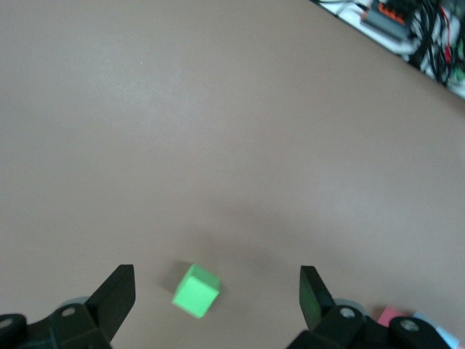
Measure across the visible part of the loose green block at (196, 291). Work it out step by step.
True span ≈ 8.0 cm
Opposite edges: (185, 310), (208, 273)
Span in pixels = √((208 − 185)² + (310 − 273)²) = 44 px
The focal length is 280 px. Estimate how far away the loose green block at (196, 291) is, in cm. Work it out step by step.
Distance from the camera = focal length × true span / span in pixels = 280 × 8.0 / 44 = 50.9 cm
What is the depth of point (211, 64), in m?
0.544
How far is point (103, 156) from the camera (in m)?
0.545
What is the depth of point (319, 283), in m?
0.130
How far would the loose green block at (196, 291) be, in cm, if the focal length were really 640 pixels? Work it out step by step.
Distance from the camera = focal length × true span / span in pixels = 640 × 8.0 / 44 = 116.4 cm
